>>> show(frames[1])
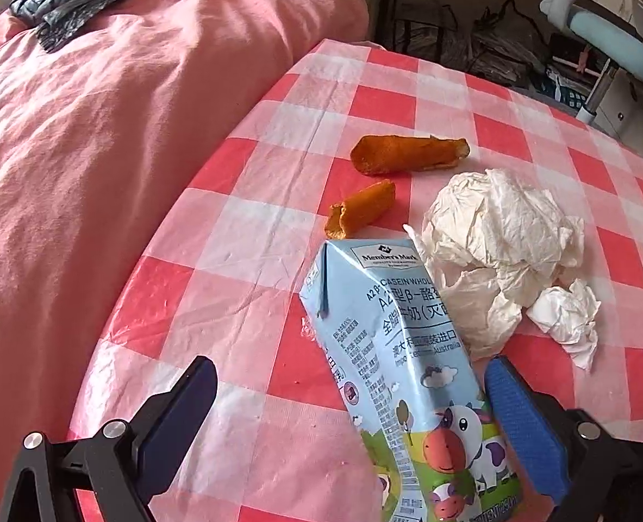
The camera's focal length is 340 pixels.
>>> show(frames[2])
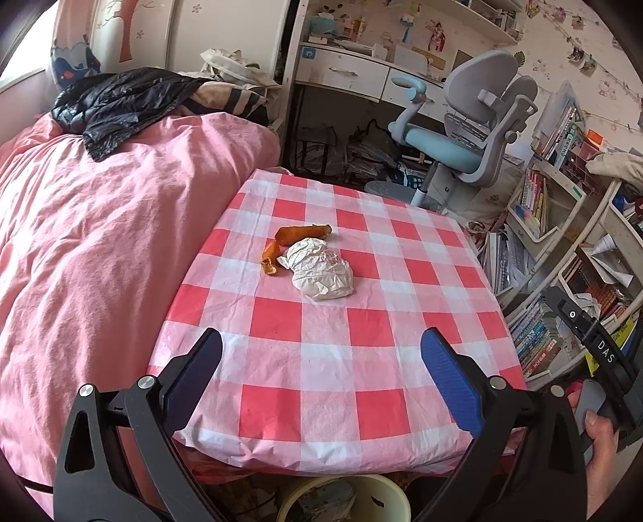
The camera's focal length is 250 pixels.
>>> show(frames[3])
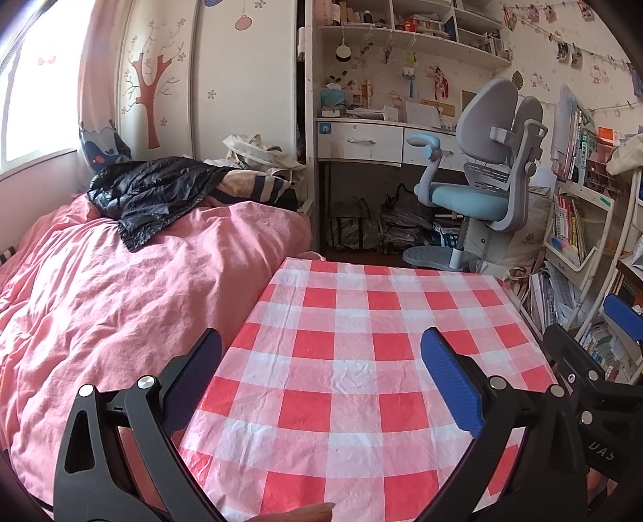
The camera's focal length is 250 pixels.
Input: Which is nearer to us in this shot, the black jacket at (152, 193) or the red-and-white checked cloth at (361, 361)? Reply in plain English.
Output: The red-and-white checked cloth sits closer.
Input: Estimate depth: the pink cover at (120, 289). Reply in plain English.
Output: The camera is 32.8 cm from the pink cover at (120, 289).
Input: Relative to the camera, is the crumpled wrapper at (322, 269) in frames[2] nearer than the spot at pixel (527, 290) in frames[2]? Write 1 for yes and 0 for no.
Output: 1
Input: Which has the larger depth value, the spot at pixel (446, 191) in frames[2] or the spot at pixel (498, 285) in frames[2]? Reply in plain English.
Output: I think the spot at pixel (446, 191) in frames[2].
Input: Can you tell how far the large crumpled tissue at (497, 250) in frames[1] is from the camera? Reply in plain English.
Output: Looks like 15.6 cm.
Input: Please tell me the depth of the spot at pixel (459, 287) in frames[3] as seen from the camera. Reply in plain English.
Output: The spot at pixel (459, 287) in frames[3] sits about 45.5 cm away.
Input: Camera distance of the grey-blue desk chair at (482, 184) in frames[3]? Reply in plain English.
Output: The depth is 66.8 cm.
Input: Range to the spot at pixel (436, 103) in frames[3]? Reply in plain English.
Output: Around 130.3 cm.
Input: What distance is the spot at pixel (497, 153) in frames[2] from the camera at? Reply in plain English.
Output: Its depth is about 59.4 cm.
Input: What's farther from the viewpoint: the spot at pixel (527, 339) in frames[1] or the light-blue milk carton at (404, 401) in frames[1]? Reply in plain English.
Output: The spot at pixel (527, 339) in frames[1] is further away.
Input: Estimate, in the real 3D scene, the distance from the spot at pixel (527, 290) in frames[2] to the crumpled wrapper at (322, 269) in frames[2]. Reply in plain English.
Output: 92.1 cm or so.
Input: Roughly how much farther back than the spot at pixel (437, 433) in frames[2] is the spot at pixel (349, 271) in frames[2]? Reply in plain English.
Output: Just about 13.3 cm.
